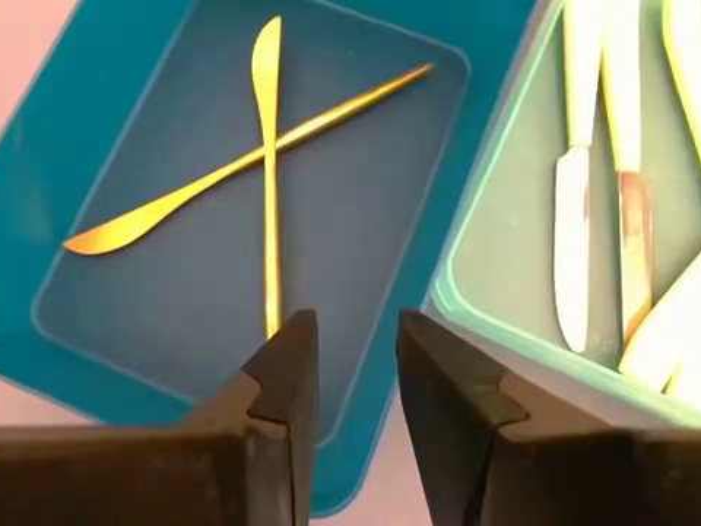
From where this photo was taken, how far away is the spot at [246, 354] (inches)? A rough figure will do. 9 in
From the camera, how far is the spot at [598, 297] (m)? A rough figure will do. 0.25 m
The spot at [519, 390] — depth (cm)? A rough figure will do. 7 cm
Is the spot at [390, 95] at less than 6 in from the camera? No
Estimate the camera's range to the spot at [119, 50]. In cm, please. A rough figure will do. 23 cm
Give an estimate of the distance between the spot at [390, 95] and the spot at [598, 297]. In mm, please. 152 mm
